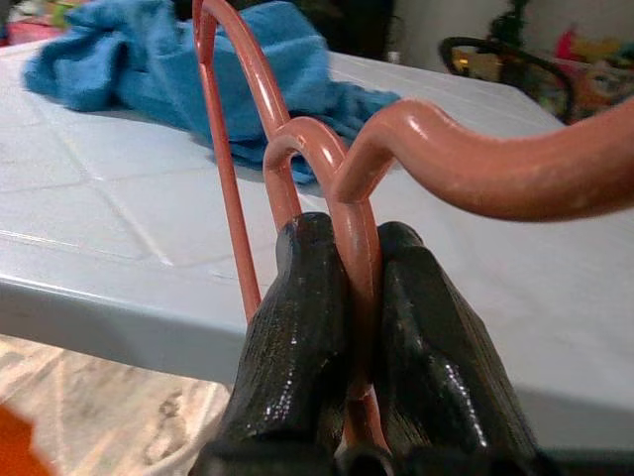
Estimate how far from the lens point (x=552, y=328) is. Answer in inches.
7.9 in
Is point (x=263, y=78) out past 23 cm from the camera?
no
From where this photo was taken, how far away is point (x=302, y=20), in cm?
34.9 cm
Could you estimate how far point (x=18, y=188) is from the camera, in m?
0.243 m
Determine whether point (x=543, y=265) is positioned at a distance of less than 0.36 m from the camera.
yes
